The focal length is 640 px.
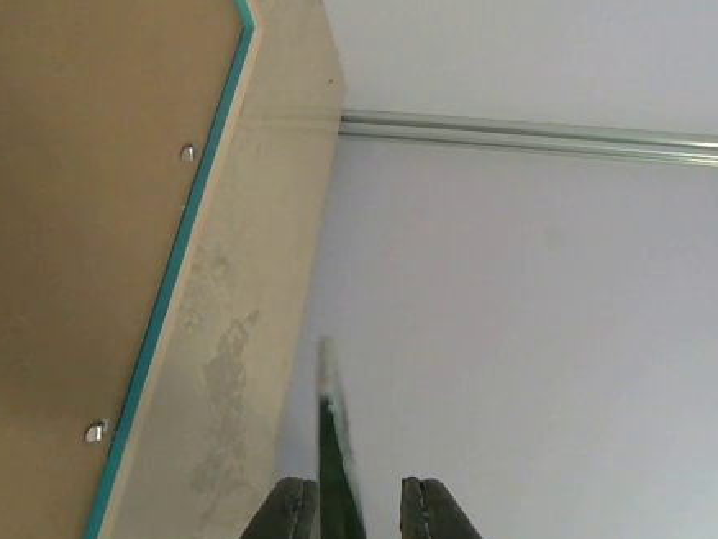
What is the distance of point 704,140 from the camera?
31.16 inches

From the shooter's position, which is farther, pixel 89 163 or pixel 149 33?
pixel 149 33

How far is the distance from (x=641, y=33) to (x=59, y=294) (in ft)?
1.987

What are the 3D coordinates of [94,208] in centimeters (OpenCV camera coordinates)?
(-13.0, -3.0, 31.4)

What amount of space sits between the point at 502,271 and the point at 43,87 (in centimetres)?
62.7

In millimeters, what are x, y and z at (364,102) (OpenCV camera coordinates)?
(7, -223, 864)

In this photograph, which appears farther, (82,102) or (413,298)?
(413,298)

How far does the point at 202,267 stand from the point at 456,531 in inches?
16.43

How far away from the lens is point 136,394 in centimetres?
36.5

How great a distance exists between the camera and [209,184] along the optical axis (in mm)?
428

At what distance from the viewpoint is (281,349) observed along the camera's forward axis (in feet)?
2.266

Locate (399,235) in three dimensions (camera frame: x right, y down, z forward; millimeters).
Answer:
(52, -44, 841)

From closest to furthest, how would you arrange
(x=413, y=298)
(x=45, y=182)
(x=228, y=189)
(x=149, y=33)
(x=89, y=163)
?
(x=45, y=182)
(x=89, y=163)
(x=149, y=33)
(x=228, y=189)
(x=413, y=298)

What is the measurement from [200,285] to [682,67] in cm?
55.6

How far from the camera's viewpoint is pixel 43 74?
265 millimetres

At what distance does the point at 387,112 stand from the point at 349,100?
2.10 inches

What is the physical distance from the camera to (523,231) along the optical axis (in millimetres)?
818

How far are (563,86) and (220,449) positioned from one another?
1.817 feet

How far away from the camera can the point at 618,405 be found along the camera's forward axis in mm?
730

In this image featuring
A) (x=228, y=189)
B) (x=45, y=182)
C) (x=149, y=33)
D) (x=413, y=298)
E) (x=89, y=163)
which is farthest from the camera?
(x=413, y=298)

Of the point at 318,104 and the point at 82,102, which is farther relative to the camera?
the point at 318,104

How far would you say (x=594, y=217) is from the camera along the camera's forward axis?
80.9cm

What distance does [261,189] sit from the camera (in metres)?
0.572
